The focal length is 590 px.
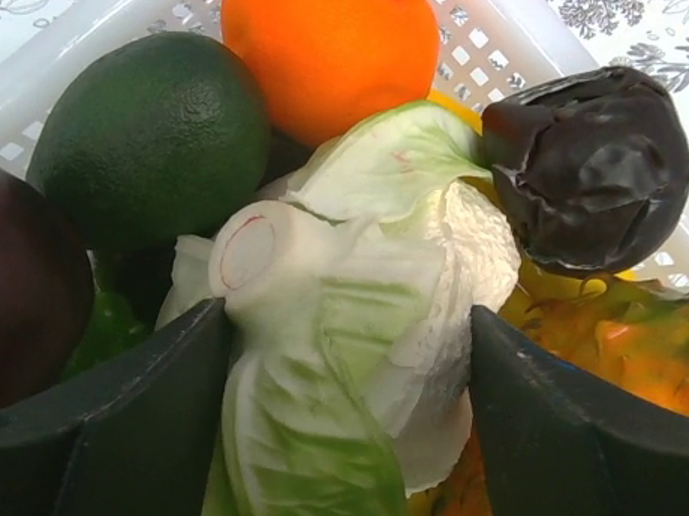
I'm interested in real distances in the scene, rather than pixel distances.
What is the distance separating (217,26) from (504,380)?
0.151 meters

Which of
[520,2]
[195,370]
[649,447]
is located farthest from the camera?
[520,2]

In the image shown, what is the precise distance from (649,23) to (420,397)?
273 mm

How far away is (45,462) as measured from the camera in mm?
62

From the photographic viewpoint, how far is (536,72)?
7.64 inches

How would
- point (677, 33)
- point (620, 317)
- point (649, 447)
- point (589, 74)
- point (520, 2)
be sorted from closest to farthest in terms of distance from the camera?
point (649, 447) → point (620, 317) → point (589, 74) → point (520, 2) → point (677, 33)

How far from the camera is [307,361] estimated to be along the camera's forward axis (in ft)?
0.407

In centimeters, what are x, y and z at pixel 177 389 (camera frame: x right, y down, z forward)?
(-3.0, 2.4, 10.7)

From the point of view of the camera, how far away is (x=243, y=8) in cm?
17.7

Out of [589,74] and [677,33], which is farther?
[677,33]

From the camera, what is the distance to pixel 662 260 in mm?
208

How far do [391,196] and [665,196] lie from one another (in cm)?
7.2

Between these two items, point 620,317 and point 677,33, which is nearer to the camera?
point 620,317

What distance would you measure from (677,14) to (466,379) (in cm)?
27.3

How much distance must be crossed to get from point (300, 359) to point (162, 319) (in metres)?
0.068

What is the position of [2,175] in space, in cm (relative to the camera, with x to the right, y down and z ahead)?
(-8.8, -2.1, 15.1)

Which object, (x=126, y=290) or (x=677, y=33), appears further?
(x=677, y=33)

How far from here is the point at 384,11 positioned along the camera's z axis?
0.576ft

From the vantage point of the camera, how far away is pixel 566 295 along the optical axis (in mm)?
175

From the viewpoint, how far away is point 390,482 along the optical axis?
12.1 centimetres

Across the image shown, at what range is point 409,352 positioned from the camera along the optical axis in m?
0.126

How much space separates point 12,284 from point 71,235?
0.087 feet

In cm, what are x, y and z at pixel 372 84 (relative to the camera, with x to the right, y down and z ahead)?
(0.8, -5.2, 17.4)
